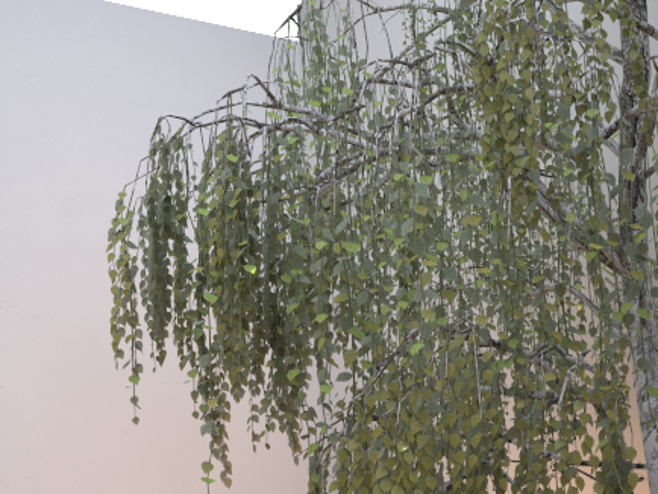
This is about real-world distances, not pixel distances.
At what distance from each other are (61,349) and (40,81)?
38.7 inches

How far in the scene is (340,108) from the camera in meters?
3.25

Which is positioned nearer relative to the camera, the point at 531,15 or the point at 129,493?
the point at 531,15

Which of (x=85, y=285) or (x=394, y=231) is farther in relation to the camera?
(x=85, y=285)

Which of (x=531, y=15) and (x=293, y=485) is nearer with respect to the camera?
(x=531, y=15)

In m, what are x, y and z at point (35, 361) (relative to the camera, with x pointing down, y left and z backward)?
(0.41, 1.01, -4.66)

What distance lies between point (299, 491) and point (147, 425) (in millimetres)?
678

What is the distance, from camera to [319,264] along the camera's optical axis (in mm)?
2451

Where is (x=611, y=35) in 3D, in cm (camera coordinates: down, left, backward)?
(-66, -85, -397)

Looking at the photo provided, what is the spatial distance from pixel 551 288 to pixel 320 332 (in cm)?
88

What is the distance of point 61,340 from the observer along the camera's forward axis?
4.73m

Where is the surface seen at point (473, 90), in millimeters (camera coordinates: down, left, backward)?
(-284, -256, -2362)

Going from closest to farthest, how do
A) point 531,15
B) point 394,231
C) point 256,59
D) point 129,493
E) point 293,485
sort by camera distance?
point 394,231 → point 531,15 → point 129,493 → point 293,485 → point 256,59

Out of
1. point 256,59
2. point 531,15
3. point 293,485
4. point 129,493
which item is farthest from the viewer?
point 256,59

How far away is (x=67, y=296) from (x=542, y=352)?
114 inches

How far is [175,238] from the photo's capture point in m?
2.84

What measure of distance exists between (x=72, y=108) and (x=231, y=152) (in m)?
2.39

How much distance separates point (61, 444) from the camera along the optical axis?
4630 millimetres

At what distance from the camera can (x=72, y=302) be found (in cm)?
478

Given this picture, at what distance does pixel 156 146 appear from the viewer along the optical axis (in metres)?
2.86

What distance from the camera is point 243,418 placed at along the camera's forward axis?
5.03 meters

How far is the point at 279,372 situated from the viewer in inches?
111

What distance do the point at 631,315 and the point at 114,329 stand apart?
1226mm
